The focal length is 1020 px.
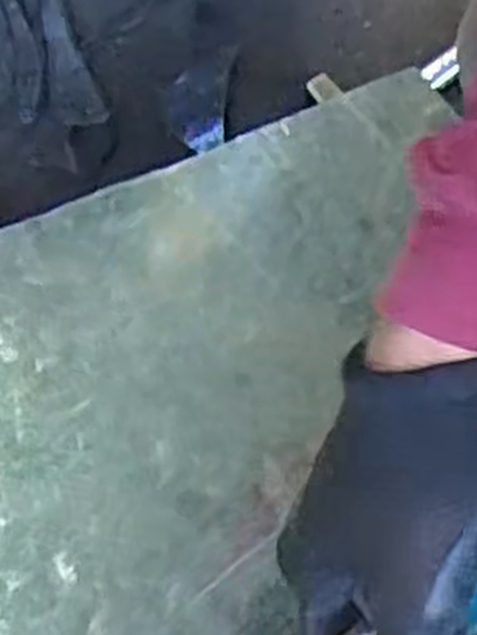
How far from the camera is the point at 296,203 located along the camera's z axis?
510 mm

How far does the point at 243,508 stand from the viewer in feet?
1.366

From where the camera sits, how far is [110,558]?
39.8cm

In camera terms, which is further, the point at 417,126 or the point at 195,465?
the point at 417,126

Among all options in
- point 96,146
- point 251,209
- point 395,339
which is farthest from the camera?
point 96,146

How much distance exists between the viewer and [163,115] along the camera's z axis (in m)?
0.757

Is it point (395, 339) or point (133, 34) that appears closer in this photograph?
point (395, 339)

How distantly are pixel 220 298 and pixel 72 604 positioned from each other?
0.153 metres

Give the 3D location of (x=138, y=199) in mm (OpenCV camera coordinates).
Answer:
(-46, -54, 483)

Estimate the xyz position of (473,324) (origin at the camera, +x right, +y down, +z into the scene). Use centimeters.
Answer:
(6.7, 0.2, 28.7)

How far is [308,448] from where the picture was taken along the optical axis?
17.32 inches

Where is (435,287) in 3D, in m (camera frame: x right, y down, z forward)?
(0.057, -0.009, 0.290)

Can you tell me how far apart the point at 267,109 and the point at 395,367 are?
499 millimetres

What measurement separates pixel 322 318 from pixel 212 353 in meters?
0.060

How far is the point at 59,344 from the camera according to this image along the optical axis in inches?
17.34

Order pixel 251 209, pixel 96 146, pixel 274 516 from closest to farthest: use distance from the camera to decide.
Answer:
pixel 274 516 → pixel 251 209 → pixel 96 146

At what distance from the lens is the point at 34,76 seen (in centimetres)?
75.7

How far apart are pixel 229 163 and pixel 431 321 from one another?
0.242 metres

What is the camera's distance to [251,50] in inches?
30.38

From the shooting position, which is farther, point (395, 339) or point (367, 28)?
point (367, 28)

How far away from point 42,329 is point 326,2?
452 mm

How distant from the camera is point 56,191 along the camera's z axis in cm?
76.6

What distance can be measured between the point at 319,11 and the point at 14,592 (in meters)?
0.547
